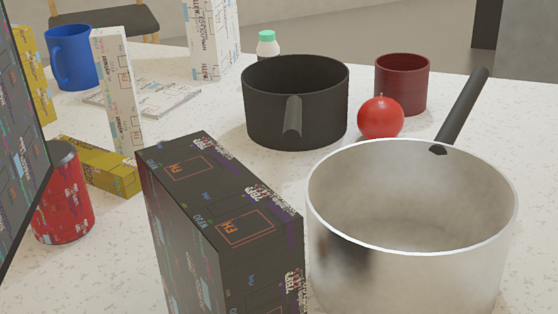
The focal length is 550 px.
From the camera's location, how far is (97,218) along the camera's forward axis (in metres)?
0.712

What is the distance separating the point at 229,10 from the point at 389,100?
0.448m

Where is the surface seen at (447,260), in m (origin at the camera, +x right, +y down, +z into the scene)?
(0.138, 0.085, 0.450)

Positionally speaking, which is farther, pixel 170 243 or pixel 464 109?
pixel 464 109

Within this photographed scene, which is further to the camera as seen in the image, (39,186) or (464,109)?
(464,109)

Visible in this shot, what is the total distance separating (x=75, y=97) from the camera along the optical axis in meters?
1.061

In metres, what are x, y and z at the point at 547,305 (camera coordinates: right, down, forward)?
(0.266, 0.147, 0.544)

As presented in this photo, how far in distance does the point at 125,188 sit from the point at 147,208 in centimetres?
27.1

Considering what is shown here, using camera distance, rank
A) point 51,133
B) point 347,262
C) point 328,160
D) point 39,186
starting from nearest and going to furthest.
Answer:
1. point 347,262
2. point 39,186
3. point 328,160
4. point 51,133

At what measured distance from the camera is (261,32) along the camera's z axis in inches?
40.66

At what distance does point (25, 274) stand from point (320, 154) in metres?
0.425

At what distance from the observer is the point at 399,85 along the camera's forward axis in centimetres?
88.6

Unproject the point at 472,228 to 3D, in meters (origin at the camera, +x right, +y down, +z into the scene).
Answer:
(0.214, 0.079, 0.609)

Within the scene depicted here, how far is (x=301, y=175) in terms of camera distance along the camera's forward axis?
30.50 inches

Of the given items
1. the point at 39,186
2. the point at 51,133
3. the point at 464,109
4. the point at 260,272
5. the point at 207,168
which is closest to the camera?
the point at 260,272

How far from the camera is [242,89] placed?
2.767 ft

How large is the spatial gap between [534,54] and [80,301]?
178.0 centimetres

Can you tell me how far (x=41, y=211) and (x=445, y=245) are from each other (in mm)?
466

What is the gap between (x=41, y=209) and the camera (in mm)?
636

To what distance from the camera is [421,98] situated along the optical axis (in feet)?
2.973

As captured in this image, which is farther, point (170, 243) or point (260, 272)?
point (170, 243)

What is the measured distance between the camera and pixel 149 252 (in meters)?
0.647

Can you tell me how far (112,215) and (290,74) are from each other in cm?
39.4
